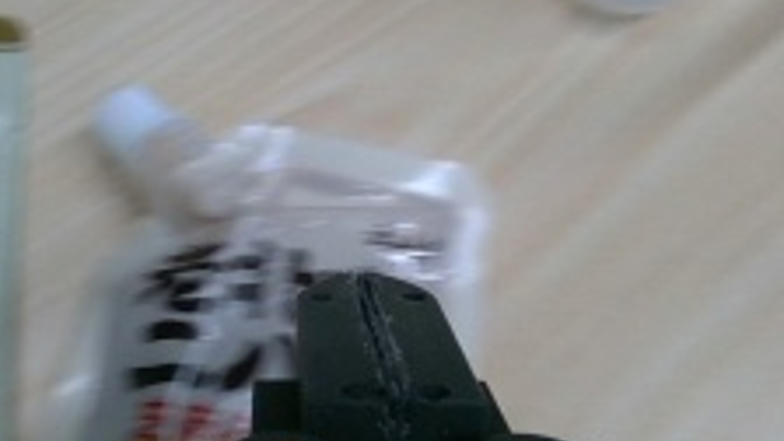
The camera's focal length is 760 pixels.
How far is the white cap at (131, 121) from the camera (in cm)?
19.3
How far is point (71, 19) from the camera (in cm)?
21.1
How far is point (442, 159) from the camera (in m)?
0.201
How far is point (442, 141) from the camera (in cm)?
20.4
